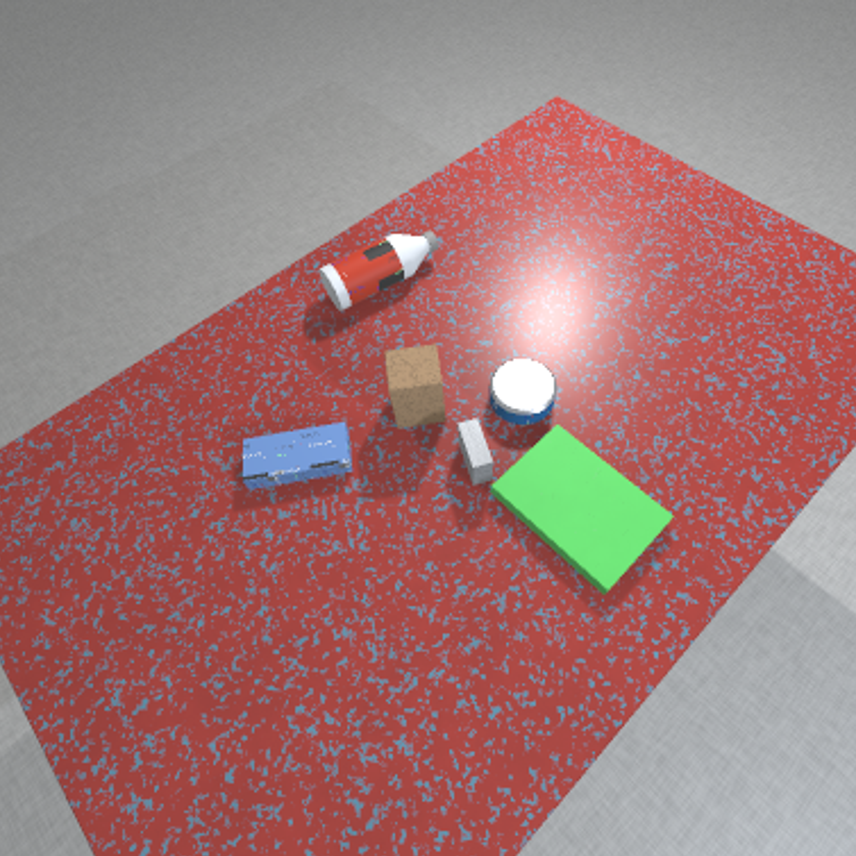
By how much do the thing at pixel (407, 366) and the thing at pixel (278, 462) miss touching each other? Approximately 6.3 centimetres.
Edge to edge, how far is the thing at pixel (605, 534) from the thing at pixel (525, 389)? Approximately 2.2 centimetres.
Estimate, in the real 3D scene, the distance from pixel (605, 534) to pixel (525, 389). Approximately 20.3 centimetres.
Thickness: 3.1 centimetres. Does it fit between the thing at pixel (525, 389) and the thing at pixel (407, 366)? Yes.
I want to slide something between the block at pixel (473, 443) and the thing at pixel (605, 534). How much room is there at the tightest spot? Approximately 1.1 centimetres.
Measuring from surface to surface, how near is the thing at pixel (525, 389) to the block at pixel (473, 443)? Approximately 4.1 centimetres.
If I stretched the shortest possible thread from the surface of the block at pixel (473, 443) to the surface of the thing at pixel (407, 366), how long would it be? Approximately 3.6 centimetres.
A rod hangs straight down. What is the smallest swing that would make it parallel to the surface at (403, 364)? Approximately 90°.
